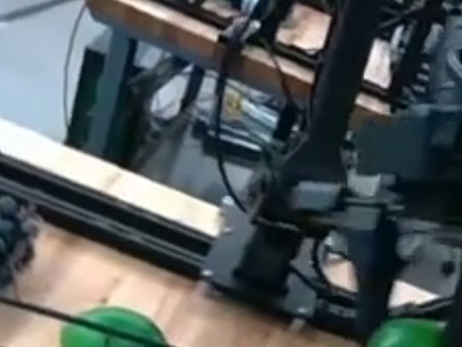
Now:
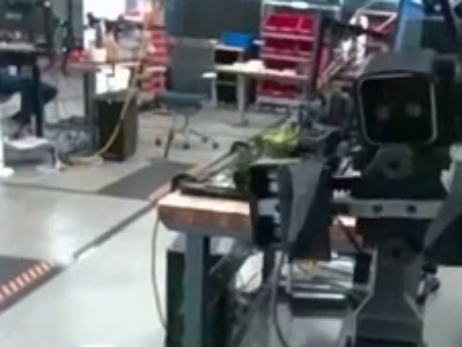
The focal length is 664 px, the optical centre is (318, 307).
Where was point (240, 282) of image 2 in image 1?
[156, 106]
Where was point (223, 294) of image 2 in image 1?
[137, 112]
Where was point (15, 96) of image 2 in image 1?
out of view
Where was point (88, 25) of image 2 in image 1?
out of view
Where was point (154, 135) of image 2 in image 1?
out of view
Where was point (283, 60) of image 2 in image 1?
out of view
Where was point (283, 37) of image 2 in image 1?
out of view
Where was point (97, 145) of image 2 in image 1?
out of view
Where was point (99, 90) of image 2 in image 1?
out of view
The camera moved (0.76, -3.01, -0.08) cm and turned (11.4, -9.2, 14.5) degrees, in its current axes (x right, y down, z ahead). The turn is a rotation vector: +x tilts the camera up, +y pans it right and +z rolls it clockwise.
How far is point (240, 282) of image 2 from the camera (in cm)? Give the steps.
In image 1: (156, 106)
Lens distortion: small
With the camera's turn undone = (156, 106) rotated by (-11.4, 9.2, -14.5) degrees = (242, 277)
Shift in y = 277 - 282 = -5 px, too small to triangulate
Depth ≈ 253.3 cm
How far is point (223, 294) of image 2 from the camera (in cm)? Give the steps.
In image 1: (137, 112)
Lens distortion: small
With the camera's turn undone = (137, 112) rotated by (-11.4, 9.2, -14.5) degrees = (227, 287)
Shift in y = 287 - 294 = -7 px, too small to triangulate
Depth ≈ 224.3 cm
